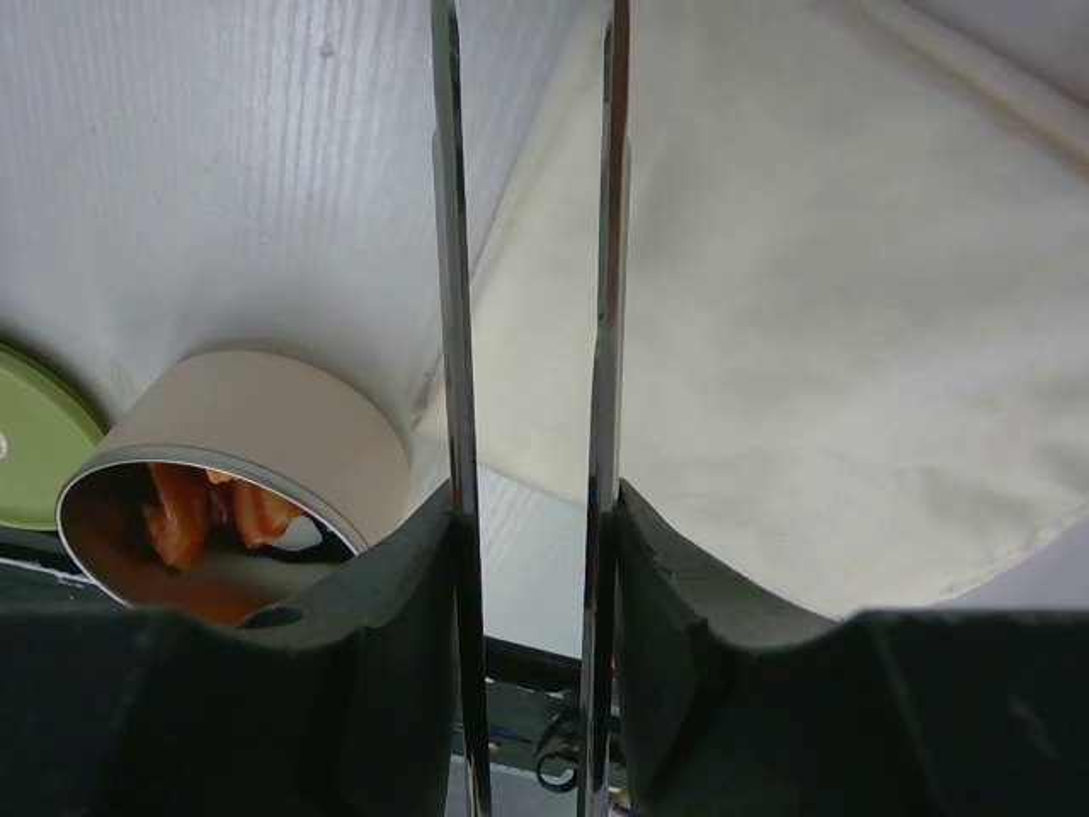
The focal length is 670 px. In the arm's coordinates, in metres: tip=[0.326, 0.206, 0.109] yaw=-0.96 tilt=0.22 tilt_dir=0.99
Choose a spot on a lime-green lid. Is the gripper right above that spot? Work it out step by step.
Lime-green lid: at (51, 433)
Going straight down, the gripper lands at: (558, 302)
Error right in the image ≈ -0.213 m
Error up in the image ≈ -0.076 m
Image right, in the arm's axes = (cos(yaw), sin(yaw)) = (cos(-0.96), sin(-0.96)) = (0.574, -0.819)
Image up, in the arm's axes = (-sin(yaw), cos(yaw)) = (0.819, 0.574)
Move = error right × image right + error up × image up = -0.213 × (0.574, -0.819) + (-0.076) × (0.819, 0.574) = (-0.185, 0.131) m
Goal = tip + move = (0.326, 0.206) + (-0.185, 0.131) = (0.141, 0.337) m
Length of the move = √((-0.185)² + 0.131²) = 0.227 m
Lined up (within 0.02 m)? 0.227 ≥ 0.02, so no
